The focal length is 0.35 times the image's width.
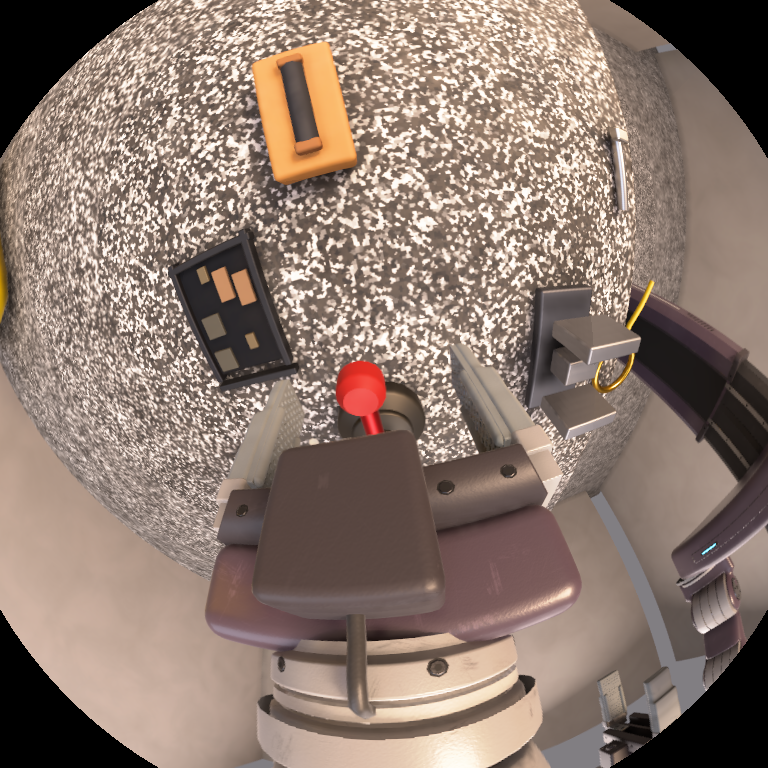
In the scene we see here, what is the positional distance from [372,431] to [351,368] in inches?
2.31

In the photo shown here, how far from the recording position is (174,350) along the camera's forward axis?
247 mm

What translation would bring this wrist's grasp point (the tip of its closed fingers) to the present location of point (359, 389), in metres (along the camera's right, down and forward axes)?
(-0.009, 0.005, 0.016)

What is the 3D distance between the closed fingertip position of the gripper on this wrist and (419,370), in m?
0.14

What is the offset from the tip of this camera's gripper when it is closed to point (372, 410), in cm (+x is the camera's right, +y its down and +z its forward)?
(-0.1, 2.0, 2.7)

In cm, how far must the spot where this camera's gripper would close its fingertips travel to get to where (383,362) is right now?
12.4

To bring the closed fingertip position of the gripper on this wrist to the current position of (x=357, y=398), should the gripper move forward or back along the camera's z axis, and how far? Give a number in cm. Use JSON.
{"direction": "forward", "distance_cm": 2.0}

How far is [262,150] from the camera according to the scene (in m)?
0.15

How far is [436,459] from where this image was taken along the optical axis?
1.233 feet

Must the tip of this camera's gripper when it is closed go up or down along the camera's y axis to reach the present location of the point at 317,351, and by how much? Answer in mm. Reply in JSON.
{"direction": "up", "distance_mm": 32}

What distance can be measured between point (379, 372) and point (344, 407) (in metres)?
0.04

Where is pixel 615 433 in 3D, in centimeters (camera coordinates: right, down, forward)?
(202.8, 43.4, 170.7)

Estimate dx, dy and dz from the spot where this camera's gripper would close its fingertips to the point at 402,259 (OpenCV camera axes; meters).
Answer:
(0.024, -0.110, 0.064)

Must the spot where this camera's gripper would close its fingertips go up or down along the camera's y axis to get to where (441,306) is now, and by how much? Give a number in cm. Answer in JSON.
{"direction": "up", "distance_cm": 7.4}

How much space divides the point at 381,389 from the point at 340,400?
0.03 meters

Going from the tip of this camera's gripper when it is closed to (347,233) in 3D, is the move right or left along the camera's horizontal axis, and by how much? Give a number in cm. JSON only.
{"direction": "left", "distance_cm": 2.4}

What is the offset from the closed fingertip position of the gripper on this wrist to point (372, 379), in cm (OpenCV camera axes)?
(-0.1, -0.1, 2.0)

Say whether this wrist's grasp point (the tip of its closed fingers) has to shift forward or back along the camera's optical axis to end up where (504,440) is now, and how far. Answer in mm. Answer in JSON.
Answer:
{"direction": "back", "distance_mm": 72}

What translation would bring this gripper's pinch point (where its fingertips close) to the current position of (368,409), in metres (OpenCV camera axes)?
(-0.004, 0.019, 0.026)

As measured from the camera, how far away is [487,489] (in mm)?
62
